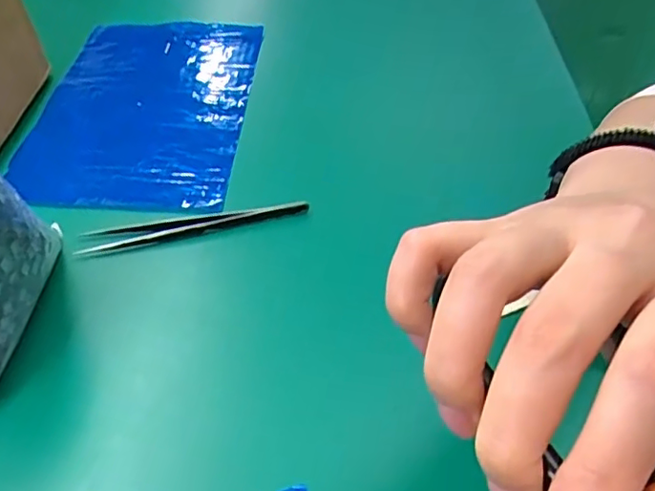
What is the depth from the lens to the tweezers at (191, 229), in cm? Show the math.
Edges: (80, 249), (306, 211)
Real span across the line of sight ≈ 13.5 cm
Span in pixels = sqrt((306 - 80)^2 + (249 - 211)^2) = 229 px
Focal length ≈ 580 px
Distance from the camera = focal length * real span / span in pixels = 580 * 13.5 / 229 = 34.2 cm
